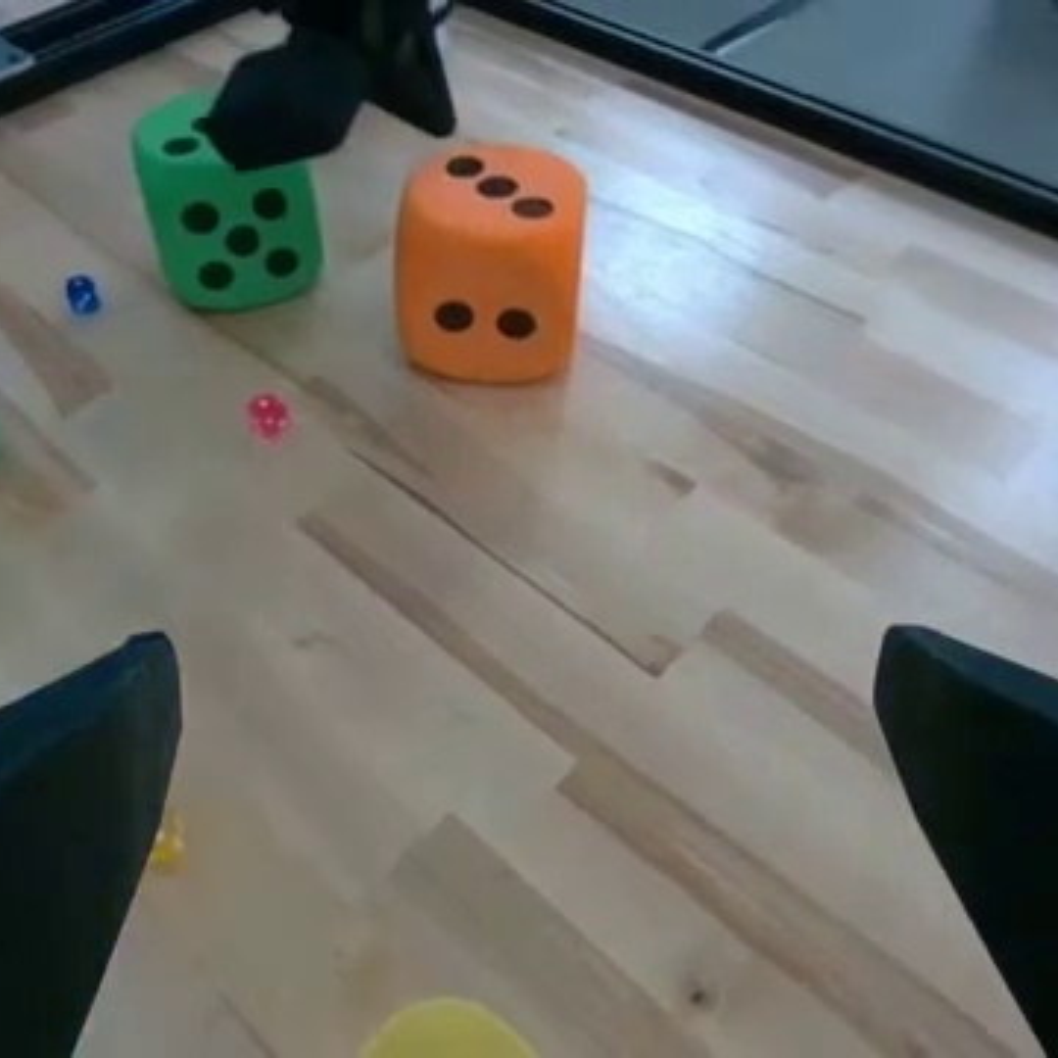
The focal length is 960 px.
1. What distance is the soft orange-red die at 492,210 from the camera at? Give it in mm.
Approximately 403 millimeters
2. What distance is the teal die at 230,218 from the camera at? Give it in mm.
Approximately 450 millimeters
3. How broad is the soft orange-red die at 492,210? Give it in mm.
Approximately 79 millimeters
